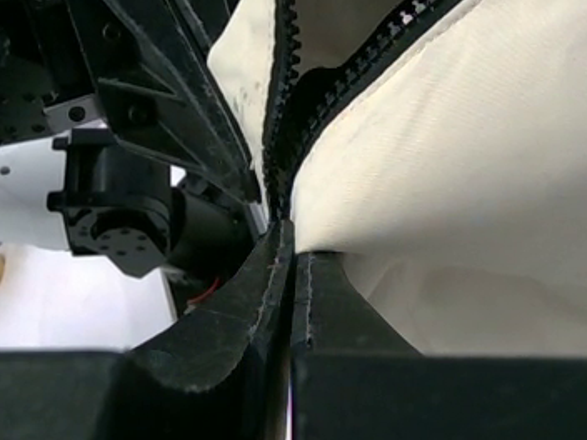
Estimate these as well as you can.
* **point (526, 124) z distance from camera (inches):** 5.1
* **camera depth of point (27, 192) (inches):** 16.6
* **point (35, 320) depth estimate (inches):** 29.5
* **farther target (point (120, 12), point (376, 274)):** point (120, 12)
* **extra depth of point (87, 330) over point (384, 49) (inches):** 20.8
